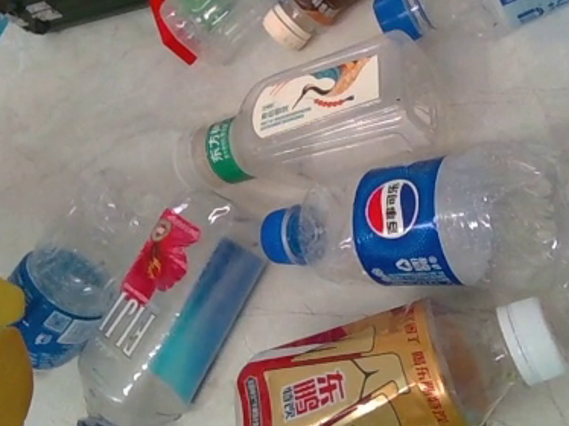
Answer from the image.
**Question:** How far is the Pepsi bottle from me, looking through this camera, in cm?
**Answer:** 23.8cm

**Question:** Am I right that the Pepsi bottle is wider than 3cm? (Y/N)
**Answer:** Y

